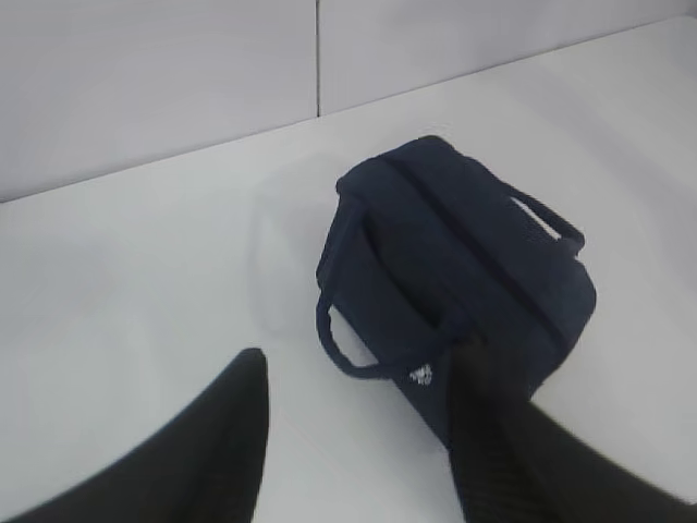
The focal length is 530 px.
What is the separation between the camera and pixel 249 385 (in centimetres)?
9.9

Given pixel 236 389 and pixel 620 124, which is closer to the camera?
pixel 236 389

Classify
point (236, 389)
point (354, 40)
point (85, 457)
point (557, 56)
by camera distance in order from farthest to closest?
point (557, 56) > point (354, 40) > point (85, 457) > point (236, 389)

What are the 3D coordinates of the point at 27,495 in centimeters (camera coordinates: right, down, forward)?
(-26.7, 21.0, 45.0)

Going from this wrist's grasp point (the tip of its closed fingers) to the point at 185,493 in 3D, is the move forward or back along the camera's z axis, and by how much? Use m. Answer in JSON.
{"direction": "back", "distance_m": 0.053}

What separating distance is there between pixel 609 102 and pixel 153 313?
2.241ft

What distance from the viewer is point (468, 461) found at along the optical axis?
102 mm

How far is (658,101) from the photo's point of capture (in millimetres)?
793

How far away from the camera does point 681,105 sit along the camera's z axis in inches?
31.12

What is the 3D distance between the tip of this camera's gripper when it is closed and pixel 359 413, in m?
0.406

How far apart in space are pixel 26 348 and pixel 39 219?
0.519ft

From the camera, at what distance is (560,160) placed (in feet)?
2.347

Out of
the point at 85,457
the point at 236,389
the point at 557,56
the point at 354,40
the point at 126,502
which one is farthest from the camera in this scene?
the point at 557,56

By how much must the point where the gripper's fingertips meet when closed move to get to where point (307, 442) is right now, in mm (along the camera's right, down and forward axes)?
(-40, 145, 369)

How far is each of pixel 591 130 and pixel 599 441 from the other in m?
0.434

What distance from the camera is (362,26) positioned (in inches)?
25.46

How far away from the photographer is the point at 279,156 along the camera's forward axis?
0.691 meters

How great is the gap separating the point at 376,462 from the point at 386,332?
0.137 meters

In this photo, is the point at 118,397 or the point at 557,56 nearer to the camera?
the point at 118,397

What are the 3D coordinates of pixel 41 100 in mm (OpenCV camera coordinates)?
(-302, -141, 534)

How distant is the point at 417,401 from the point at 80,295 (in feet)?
1.183

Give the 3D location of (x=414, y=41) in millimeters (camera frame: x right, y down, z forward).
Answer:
(86, -265, 705)

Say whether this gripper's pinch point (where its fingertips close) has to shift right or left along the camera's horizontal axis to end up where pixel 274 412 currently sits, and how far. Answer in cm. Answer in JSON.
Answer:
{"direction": "left", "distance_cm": 7.1}

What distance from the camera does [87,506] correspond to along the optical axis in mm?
64

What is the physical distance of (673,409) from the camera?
0.529 m

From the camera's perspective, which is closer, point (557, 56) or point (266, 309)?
point (266, 309)

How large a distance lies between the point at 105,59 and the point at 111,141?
10.8 centimetres
